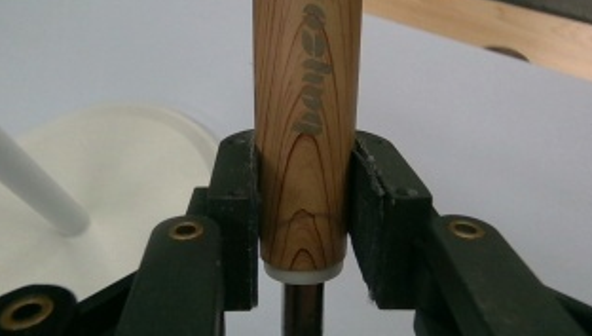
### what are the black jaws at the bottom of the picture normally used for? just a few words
gripping and holding things

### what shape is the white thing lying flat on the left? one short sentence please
it's round, like a flat disc.

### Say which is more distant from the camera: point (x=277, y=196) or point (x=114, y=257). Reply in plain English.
That would be point (x=114, y=257).

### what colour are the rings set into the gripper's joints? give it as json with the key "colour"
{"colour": "gold"}

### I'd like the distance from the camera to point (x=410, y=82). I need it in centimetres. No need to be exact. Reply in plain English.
Roughly 32 centimeters.

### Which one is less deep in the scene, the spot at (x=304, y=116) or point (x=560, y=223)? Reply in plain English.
The spot at (x=304, y=116) is nearer.

